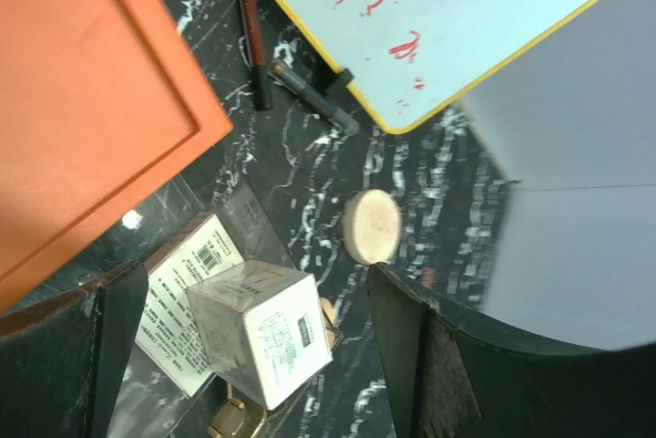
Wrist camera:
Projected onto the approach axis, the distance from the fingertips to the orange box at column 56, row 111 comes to 3.1 cm.
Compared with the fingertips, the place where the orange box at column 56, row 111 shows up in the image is higher.
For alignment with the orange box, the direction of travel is left.
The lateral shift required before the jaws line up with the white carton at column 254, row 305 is 0.2 cm to the left.
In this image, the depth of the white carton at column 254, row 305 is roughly 18.7 cm.
